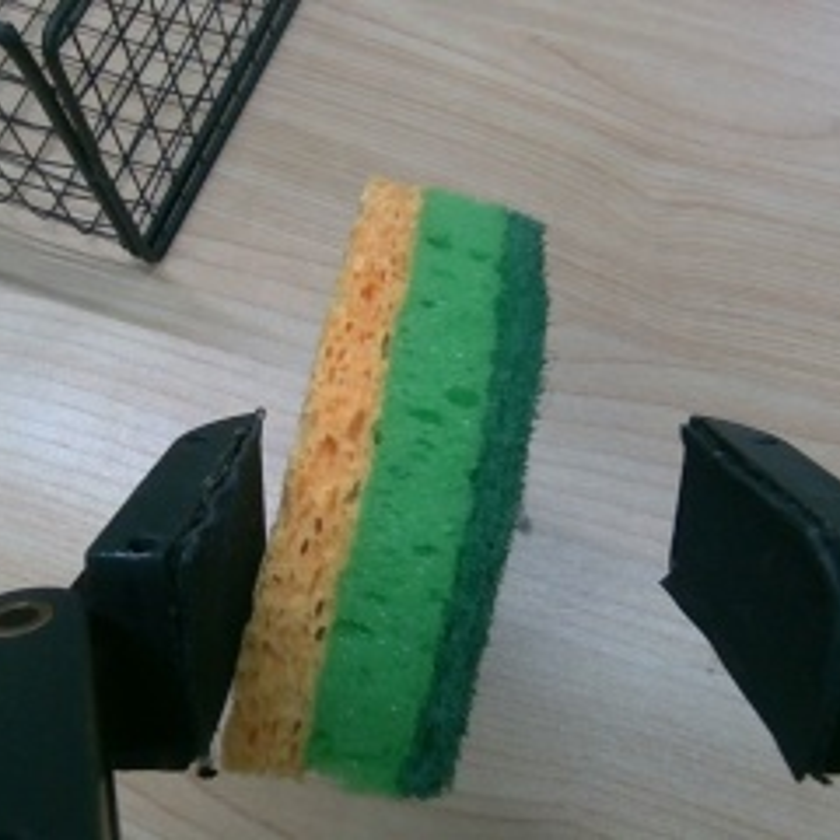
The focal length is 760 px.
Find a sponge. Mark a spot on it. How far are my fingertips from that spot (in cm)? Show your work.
Where the fingertips would meet: at (465, 463), depth ≈ 11.2 cm
Sponge: at (376, 586), depth ≈ 8.4 cm
Ahead = object depth − fingertip depth = 8.4 − 11.2 = -2.8 cm
Right of the fingertips ≈ -1.2 cm
Down from the fingertips ≈ 1.2 cm
Total distance = √(ahead² + right² + down²) = √((-2.8)² + (-1.2)² + 1.2²) = 3.3 cm
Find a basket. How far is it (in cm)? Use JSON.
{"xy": [64, 103], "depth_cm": 14.8}
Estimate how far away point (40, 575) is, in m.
0.178
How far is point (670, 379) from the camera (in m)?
0.197
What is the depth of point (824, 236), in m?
0.214
